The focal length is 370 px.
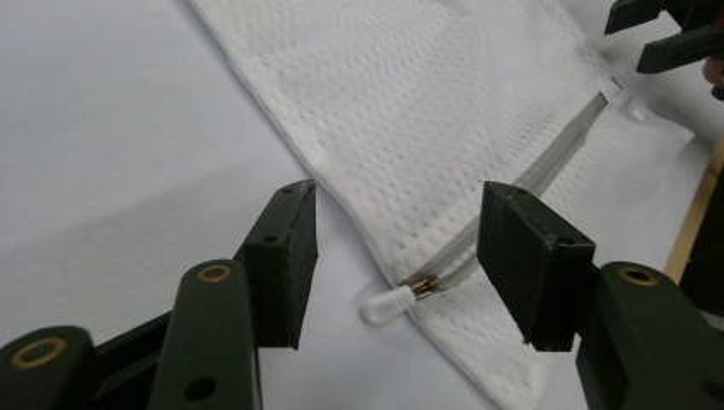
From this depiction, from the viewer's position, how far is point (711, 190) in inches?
12.30

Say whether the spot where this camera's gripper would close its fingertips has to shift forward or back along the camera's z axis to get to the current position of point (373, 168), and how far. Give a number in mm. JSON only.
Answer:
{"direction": "forward", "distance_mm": 57}

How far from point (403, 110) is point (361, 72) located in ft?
0.094

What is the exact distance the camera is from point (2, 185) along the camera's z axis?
11.2cm

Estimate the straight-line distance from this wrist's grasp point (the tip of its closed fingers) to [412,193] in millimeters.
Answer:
64

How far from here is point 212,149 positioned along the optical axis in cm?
14.3

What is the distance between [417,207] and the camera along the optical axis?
0.172m

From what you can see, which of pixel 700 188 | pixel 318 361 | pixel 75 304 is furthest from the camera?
pixel 700 188

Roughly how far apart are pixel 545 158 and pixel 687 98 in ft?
0.830

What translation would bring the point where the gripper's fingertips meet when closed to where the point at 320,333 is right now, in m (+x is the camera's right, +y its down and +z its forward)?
(-0.025, 0.046, 0.026)

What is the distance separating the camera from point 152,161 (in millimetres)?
132

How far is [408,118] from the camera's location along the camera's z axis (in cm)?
19.0

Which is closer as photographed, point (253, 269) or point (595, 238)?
point (253, 269)

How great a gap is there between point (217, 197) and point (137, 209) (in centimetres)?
2.6

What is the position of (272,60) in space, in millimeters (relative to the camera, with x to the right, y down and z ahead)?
(-40, -65, 166)

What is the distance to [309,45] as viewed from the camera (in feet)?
0.589

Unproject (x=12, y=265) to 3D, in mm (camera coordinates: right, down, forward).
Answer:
(-101, 18, 107)

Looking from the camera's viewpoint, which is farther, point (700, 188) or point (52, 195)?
point (700, 188)

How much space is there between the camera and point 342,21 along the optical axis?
0.197 m

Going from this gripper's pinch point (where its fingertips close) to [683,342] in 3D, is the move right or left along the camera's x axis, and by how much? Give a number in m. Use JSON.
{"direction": "right", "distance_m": 0.037}

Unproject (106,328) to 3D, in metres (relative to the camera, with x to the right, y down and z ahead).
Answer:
(-0.077, 0.037, 0.111)

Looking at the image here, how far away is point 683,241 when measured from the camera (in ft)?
0.873

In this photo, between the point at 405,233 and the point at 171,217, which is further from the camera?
the point at 405,233

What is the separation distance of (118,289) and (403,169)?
0.122m

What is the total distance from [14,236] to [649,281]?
0.162m

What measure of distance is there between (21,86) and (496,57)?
0.799ft

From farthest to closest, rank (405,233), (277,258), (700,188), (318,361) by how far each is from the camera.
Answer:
(700,188)
(405,233)
(318,361)
(277,258)
